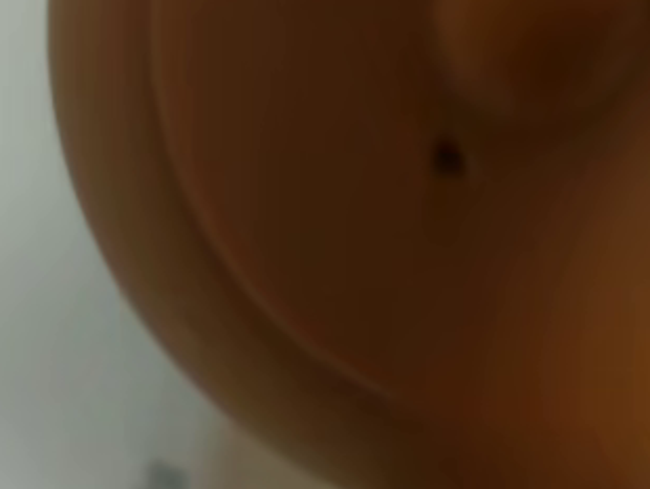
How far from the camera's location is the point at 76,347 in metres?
0.277

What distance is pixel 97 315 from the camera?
27.5cm

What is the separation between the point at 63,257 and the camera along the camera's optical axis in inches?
10.92

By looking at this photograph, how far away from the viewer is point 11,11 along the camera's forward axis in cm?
28.0

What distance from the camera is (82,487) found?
0.910 ft

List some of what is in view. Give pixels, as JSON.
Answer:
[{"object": "brown teapot", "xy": [554, 131]}]

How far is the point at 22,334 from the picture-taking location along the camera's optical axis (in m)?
0.282

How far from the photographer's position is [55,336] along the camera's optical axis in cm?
27.9

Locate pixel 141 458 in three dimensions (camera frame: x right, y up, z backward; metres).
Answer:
(-0.038, -0.045, -0.271)

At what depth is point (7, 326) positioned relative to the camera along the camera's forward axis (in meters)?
0.284
